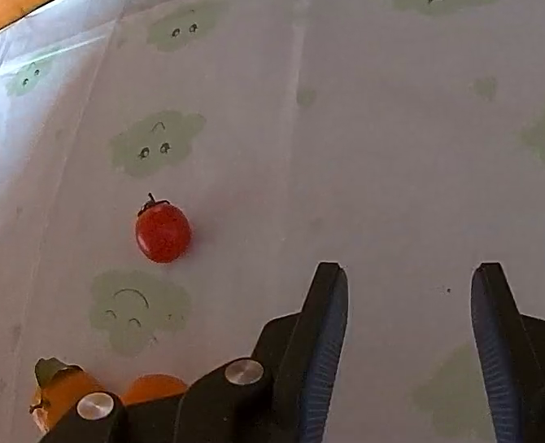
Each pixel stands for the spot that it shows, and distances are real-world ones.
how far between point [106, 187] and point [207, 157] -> My estimate is 7.3 centimeters.
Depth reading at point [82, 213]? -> I'd say 29.5 centimeters.
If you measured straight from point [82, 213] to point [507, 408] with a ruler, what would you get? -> Approximately 27.1 centimeters.
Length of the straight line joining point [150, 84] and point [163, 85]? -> About 1.2 centimeters.
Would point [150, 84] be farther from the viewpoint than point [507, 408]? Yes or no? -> Yes
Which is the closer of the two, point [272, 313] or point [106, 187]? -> Point [272, 313] is closer to the camera.
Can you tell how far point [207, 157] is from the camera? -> 27.0 centimeters or so.
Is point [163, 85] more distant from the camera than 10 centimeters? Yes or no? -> Yes
